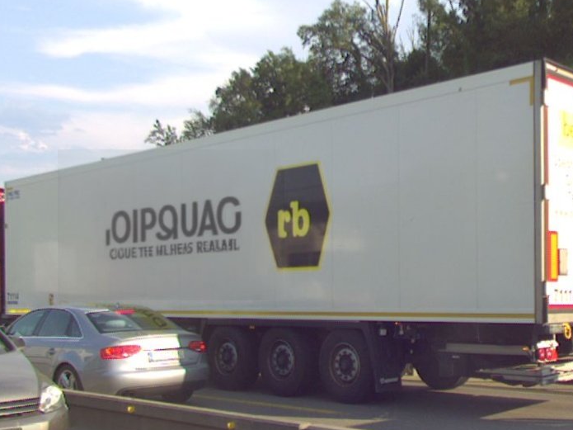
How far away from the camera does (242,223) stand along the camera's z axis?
1266 cm

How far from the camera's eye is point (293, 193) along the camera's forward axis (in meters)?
11.8

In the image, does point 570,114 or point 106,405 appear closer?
point 106,405

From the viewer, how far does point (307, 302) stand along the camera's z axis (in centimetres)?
1148

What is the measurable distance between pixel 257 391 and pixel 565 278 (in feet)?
18.6

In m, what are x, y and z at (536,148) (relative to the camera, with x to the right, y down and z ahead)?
(2.74, -0.72, 8.89)

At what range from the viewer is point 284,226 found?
38.7 ft

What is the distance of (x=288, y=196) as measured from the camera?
11832 mm

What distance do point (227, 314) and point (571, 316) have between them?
5.62m

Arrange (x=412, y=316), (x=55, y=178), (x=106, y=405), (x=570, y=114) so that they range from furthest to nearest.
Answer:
1. (x=55, y=178)
2. (x=412, y=316)
3. (x=570, y=114)
4. (x=106, y=405)

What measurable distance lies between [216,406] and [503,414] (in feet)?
13.1

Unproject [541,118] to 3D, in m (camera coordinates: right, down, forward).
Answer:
(2.79, -1.03, 8.90)

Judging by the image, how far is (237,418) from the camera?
1004 cm

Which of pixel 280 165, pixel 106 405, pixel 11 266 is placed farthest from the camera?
pixel 11 266

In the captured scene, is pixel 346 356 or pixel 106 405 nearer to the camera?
pixel 106 405

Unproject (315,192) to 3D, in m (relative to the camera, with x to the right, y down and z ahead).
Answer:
(0.41, -0.29, 11.59)

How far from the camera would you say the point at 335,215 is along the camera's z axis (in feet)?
36.6

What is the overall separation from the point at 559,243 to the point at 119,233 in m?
8.55

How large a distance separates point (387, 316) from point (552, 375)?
2.31 meters

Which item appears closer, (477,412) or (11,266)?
(477,412)

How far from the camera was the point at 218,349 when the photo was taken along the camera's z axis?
420 inches

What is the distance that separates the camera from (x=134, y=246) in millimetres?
14965

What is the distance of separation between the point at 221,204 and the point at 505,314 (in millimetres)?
5463
